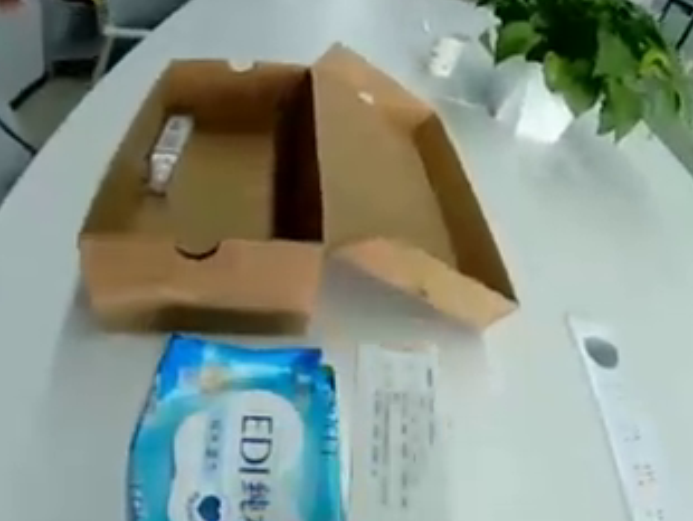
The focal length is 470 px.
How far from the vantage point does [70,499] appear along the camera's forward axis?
21.9cm

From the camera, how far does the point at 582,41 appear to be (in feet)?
1.79

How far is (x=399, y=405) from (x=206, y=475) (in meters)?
0.15

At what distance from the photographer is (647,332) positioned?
43.7 cm

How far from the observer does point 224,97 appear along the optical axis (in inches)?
19.21

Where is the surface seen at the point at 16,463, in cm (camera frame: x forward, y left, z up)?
(22.4, 21.4, -11.3)

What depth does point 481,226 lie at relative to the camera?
404mm

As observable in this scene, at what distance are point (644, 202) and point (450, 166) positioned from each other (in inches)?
17.46

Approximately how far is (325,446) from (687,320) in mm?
496

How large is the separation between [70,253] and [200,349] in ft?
0.59

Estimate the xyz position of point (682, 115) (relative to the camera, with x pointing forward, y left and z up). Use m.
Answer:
(0.580, -0.511, 0.259)

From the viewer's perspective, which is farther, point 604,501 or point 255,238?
point 255,238

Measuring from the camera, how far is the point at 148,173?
0.41 m

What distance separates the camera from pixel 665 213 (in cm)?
68.2

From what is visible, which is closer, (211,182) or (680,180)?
(211,182)

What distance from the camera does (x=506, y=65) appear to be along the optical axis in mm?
685

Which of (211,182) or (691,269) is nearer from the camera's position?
(211,182)

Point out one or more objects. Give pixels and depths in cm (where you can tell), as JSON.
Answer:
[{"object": "shoe box", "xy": [291, 197]}, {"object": "blue wipes pack", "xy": [235, 477], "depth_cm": 22.6}]
